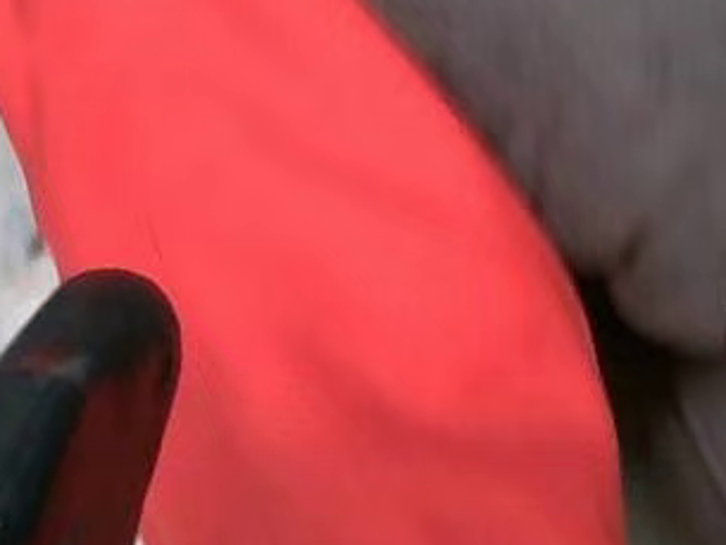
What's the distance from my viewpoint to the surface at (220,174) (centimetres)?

approx. 20.2 cm

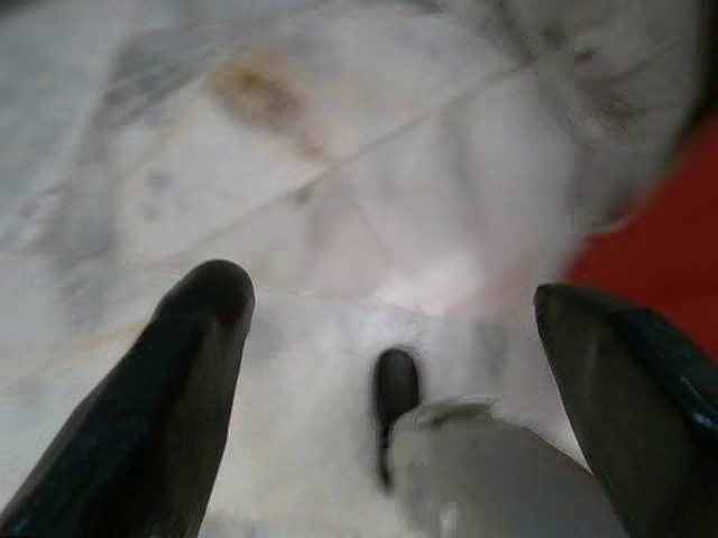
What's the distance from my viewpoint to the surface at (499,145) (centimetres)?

approx. 78.2 cm

